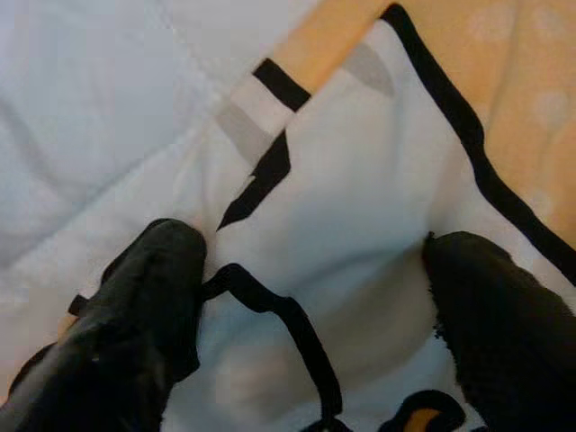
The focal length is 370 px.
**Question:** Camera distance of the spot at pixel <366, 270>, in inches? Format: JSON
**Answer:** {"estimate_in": 3.8}

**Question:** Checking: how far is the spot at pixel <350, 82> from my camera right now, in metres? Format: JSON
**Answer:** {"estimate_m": 0.092}

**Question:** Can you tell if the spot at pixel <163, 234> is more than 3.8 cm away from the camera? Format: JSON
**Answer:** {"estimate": true}

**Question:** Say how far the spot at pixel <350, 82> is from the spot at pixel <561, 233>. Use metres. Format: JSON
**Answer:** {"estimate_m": 0.068}

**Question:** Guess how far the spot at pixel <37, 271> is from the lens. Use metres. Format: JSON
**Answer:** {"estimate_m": 0.104}

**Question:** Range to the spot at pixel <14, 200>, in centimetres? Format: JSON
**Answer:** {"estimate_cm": 10.1}

